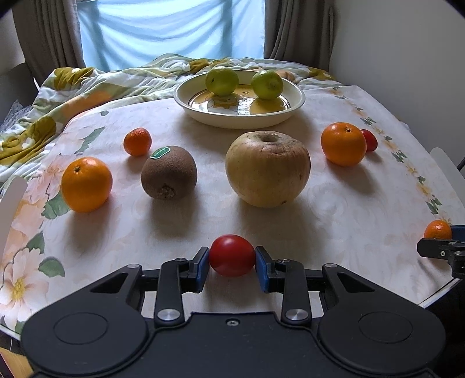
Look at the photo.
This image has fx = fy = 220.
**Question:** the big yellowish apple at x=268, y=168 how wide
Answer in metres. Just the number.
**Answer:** 0.069

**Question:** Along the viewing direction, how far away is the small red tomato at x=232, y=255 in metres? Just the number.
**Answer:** 0.134

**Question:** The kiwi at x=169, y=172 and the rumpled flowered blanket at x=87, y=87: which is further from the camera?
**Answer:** rumpled flowered blanket

